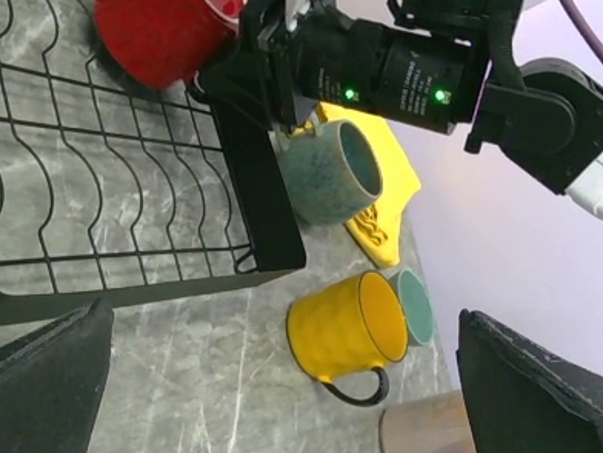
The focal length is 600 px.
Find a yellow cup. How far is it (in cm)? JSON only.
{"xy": [348, 328], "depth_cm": 52.7}
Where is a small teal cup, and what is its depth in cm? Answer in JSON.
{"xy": [420, 330], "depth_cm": 69.9}
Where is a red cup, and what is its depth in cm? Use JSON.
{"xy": [166, 14], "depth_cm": 43.5}
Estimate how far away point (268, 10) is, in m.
0.37
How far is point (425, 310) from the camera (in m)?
0.73
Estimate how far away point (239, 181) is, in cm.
53.3
